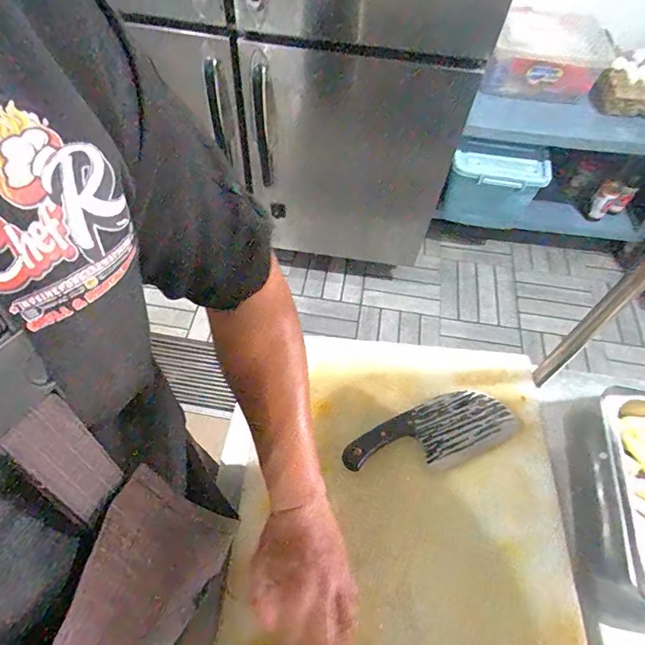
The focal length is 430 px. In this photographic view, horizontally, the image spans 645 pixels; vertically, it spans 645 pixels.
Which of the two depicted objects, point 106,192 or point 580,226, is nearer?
point 106,192

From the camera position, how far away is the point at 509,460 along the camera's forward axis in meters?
0.567

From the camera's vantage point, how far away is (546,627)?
471 mm

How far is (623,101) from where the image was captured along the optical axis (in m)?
1.700

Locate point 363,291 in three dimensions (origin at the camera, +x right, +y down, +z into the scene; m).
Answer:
(0.167, -0.129, 1.782)

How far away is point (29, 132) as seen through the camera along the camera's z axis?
155 millimetres

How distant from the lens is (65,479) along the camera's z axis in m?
0.184

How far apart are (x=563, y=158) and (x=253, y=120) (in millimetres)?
1261

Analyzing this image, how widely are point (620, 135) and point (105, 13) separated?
6.727 ft

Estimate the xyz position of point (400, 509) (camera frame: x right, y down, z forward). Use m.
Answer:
(0.097, 0.233, 0.541)

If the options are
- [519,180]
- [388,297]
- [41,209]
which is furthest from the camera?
[388,297]

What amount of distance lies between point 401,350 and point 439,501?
0.224 m

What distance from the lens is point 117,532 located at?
210 millimetres

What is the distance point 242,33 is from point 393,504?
3.514 ft

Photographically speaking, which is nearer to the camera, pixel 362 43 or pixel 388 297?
pixel 362 43

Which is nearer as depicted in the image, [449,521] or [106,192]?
[106,192]

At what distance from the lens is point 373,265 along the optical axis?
178.9 cm

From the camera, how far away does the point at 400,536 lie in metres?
0.526

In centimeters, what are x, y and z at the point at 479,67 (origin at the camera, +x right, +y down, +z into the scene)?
(37.8, -61.1, 104.1)

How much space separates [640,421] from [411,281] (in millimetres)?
1238

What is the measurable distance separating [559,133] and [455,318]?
0.803 metres

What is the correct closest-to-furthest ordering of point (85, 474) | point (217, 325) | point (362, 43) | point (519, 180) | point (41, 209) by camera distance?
point (41, 209) < point (85, 474) < point (217, 325) < point (362, 43) < point (519, 180)

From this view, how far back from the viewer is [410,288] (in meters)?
1.804
